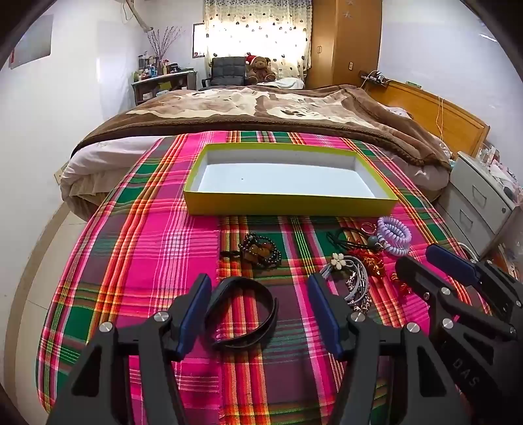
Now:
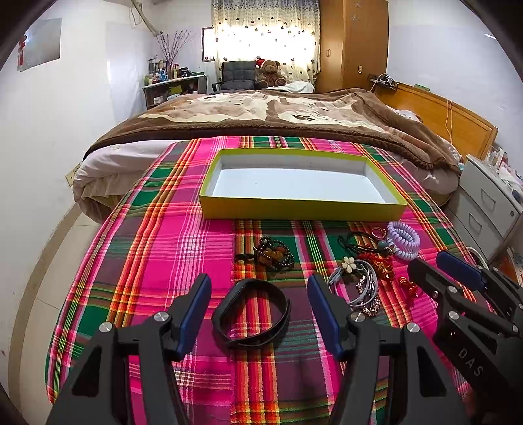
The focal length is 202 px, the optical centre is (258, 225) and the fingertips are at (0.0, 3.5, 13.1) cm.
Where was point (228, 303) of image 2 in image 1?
[212, 302]
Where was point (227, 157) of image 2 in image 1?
[214, 152]
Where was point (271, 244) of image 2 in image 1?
[257, 240]
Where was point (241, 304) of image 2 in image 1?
[226, 303]
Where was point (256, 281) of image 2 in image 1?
[242, 279]
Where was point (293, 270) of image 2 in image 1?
[280, 267]
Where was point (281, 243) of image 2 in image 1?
[268, 239]
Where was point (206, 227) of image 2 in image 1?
[190, 224]
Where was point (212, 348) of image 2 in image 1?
[198, 350]
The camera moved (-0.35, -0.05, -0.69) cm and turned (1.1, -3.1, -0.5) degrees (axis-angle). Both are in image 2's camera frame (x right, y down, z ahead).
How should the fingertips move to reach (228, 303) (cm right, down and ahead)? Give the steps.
In image 1: (212, 302)
Lens distortion: small
With the camera's turn undone = (212, 302) rotated by (-1.1, 3.1, 0.5) degrees = (222, 305)
Parallax in x = 222 - 228 = -6 px, too small to triangulate
Depth by eye: about 15.0 cm
Right of the camera: about -2.4 cm
Down from the camera: about 6.2 cm
From the fingertips = (right, down, depth) - fingertips = (-2.4, 6.2, 15.0) - (0.0, 3.5, 13.1) = (-2.4, 2.7, 1.9) cm
Between the fingers? no
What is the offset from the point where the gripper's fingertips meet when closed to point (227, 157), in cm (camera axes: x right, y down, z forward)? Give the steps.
In image 1: (214, 152)
Lens distortion: small
With the camera's turn undone = (214, 152) rotated by (-1.1, 3.1, 0.5) degrees = (226, 157)
Parallax in x = 226 - 227 = -1 px, too small to triangulate
Depth by eye: about 33.9 cm
Right of the camera: about -5.4 cm
Down from the camera: about -12.0 cm
From the fingertips = (right, down, depth) - fingertips = (-5.4, -12.0, 33.9) - (0.0, 3.5, 13.1) = (-5.4, -15.5, 20.8) cm
Between the fingers? no
